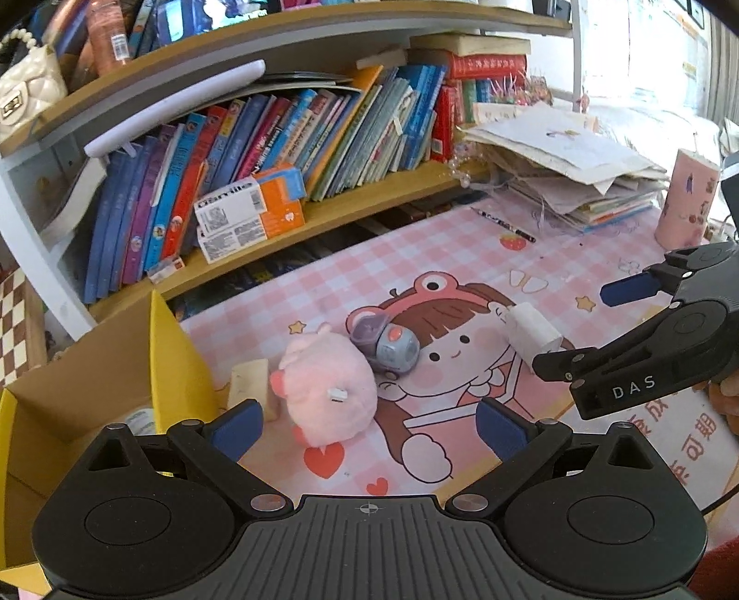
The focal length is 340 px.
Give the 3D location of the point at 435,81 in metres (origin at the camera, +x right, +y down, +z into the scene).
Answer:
(0.107, -0.393, 0.468)

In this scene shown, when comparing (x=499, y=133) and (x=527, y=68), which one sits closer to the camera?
(x=499, y=133)

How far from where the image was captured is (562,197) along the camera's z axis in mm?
411

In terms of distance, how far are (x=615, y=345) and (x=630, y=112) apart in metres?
1.44

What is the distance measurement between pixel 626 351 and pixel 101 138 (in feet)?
1.52

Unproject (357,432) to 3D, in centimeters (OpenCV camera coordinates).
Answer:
(-1.0, 9.0, 26.2)

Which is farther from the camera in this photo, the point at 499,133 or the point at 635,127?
the point at 635,127

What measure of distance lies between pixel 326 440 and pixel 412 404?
0.272ft

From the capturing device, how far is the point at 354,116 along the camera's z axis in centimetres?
45.8

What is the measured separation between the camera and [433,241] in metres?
0.47

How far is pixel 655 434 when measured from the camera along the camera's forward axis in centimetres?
22.2

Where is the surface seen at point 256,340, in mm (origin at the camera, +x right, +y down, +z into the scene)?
(-130, 25, 377)

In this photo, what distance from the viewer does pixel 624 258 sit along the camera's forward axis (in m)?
0.39

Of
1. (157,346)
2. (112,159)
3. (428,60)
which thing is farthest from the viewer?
(428,60)

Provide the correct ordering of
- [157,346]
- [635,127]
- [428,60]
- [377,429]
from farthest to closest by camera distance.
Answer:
[635,127]
[428,60]
[377,429]
[157,346]

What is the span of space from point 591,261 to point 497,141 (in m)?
0.21

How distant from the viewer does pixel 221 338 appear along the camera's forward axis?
0.39m

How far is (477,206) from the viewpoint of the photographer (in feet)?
1.73

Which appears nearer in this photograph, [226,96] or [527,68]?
[226,96]

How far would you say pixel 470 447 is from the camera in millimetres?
257

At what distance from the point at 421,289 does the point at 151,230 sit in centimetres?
38.3

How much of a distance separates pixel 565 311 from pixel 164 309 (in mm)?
410

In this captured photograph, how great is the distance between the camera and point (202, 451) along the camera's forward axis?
7.6 centimetres
